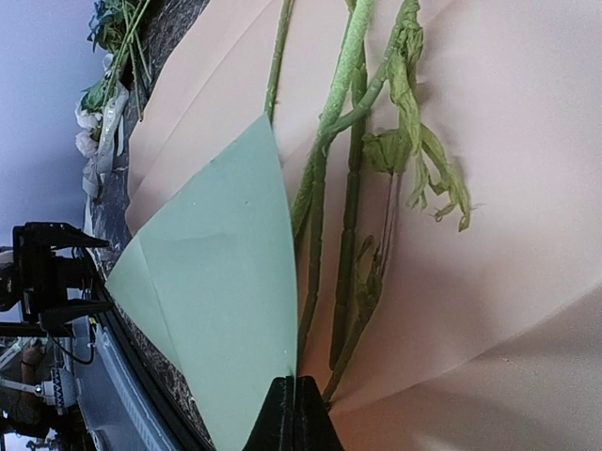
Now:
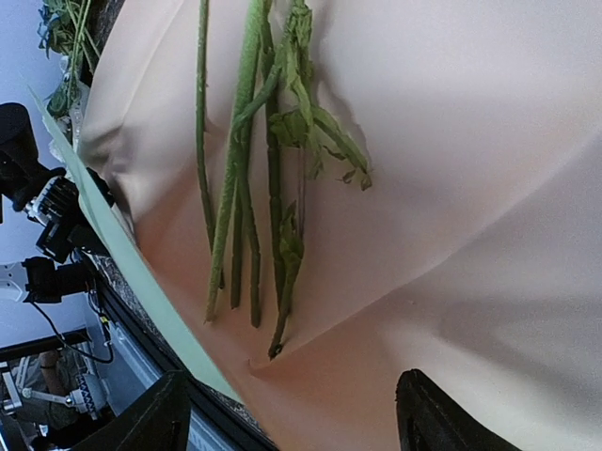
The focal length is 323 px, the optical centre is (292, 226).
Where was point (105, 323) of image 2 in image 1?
[93, 325]
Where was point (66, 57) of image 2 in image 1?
[111, 55]
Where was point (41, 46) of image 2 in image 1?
[90, 39]
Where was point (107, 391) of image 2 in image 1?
[79, 391]
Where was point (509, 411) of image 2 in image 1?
out of view
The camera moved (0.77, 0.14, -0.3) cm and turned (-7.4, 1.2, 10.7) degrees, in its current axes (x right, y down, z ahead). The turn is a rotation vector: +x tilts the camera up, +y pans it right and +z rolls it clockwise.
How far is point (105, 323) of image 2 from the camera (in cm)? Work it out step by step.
Match in image 1: (93, 325)
Lens distortion: too large to triangulate
Estimated depth ~ 51.7 cm
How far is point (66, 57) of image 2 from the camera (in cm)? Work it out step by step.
Match in image 1: (111, 55)
Lens distortion: too large to triangulate
Estimated depth ~ 46.9 cm
